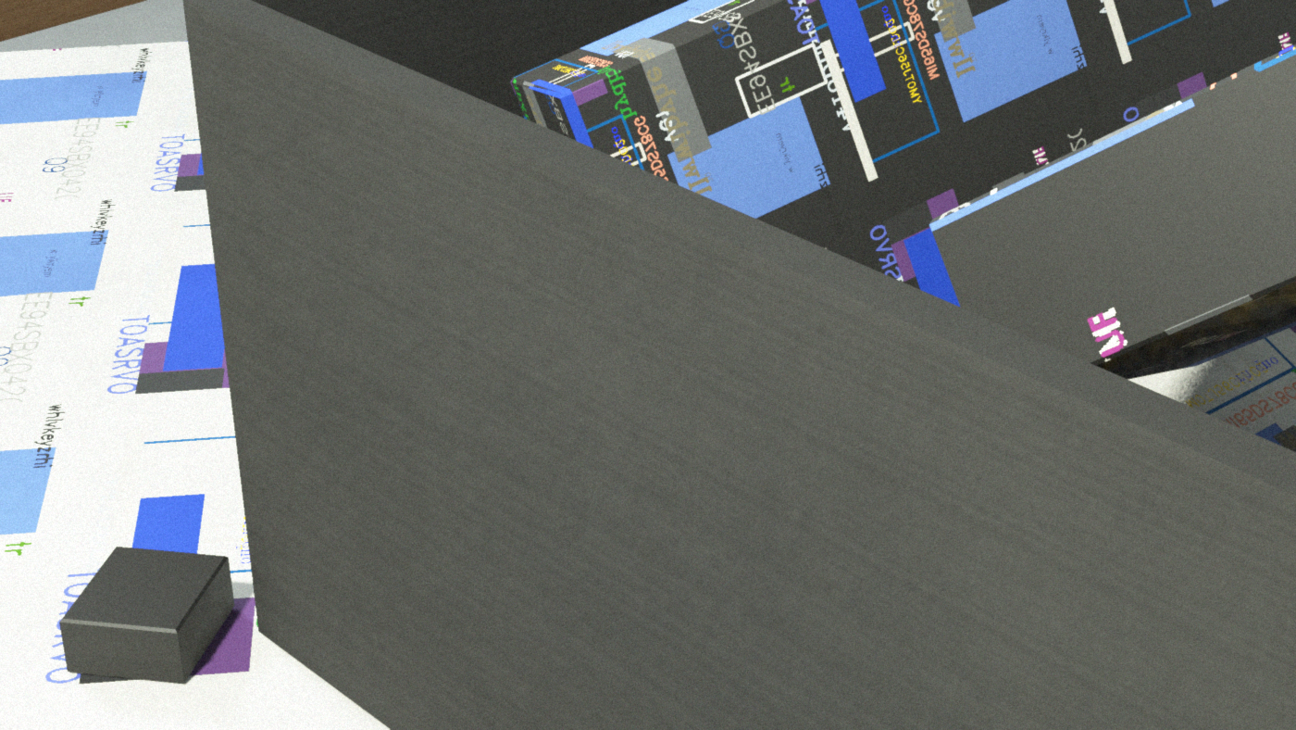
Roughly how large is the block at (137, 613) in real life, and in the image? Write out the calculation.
Physical size ≈ 3.9 cm
Edge pixels: (70, 607), (223, 621)
Size in the image = √((223 − 70)² + (621 − 607)²) = 154 px
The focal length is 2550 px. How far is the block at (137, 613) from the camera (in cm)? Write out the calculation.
Distance from the camera = focal length × physical size / size in the image = 2550 × 3.9 / 154 = 64.6 cm
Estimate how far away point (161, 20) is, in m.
3.39
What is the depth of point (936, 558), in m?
0.43
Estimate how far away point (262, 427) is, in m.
0.61
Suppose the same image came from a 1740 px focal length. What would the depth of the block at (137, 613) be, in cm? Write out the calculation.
Distance from the camera = focal length × physical size / size in the image = 1740 × 3.9 / 154 = 44.1 cm
